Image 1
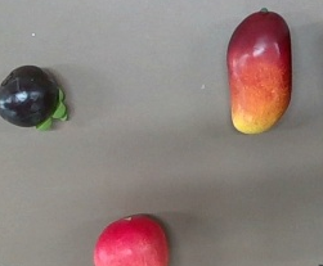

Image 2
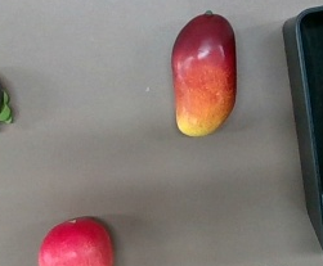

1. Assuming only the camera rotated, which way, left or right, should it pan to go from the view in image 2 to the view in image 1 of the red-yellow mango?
Left
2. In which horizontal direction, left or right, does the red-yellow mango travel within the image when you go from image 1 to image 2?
Left
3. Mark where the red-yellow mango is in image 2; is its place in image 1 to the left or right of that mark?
Right
